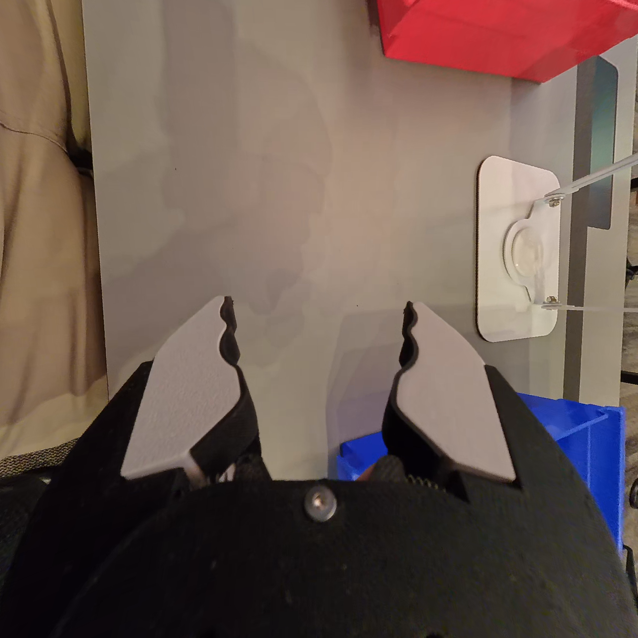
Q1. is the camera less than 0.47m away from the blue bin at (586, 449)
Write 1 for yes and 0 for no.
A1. 1

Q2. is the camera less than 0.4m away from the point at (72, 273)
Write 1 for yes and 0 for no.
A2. 1

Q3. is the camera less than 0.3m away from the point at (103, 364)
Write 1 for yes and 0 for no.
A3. 1

